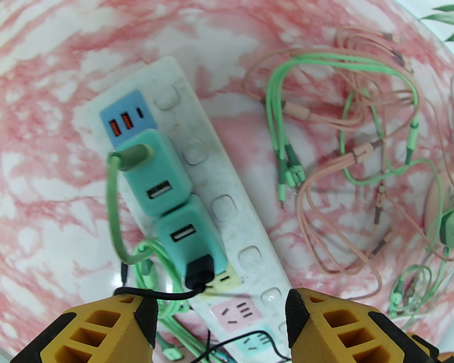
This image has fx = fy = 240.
end effector move to the socket located at (x=238, y=313) (L/R, U/D, F/B) ... right 0.022 m, down 0.089 m, forward 0.043 m
alignment offset from the gripper axis to the plug located at (x=186, y=232) ... left 0.010 m, up 0.008 m
left or right from the jaws to the white power strip ... right
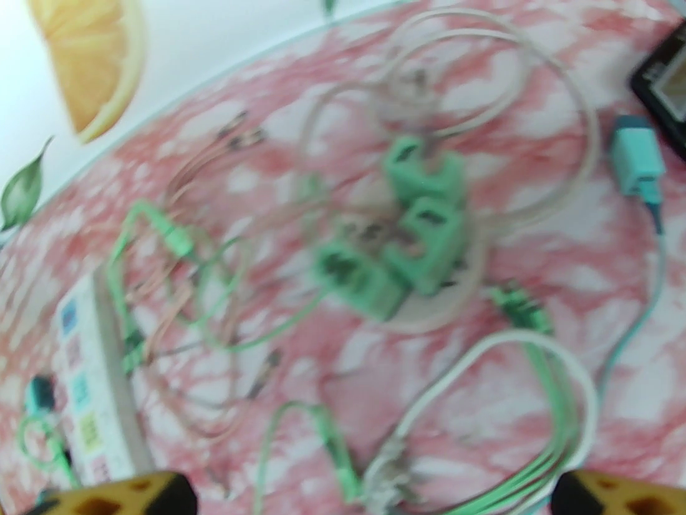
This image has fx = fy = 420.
end effector move to the teal plug located at (x=406, y=170) (L/R, U/D, F/B) ... right 0.015 m, up 0.050 m, forward 0.161 m
left or right from the jaws to the white power strip located at (x=106, y=442) ... left
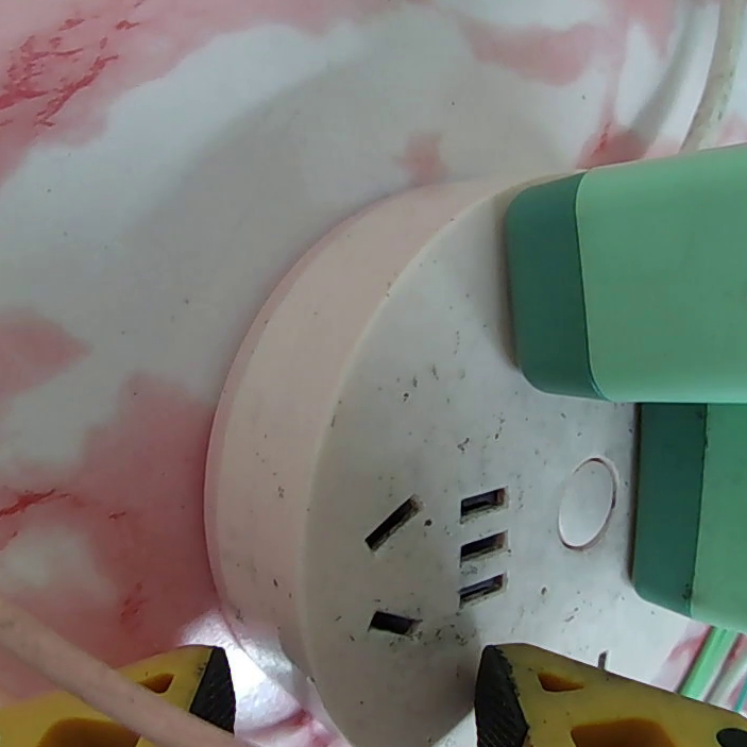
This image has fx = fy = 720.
end effector move to the socket (L/R, U/D, F/B) ... right 0.012 m, up 0.025 m, forward 0.002 m
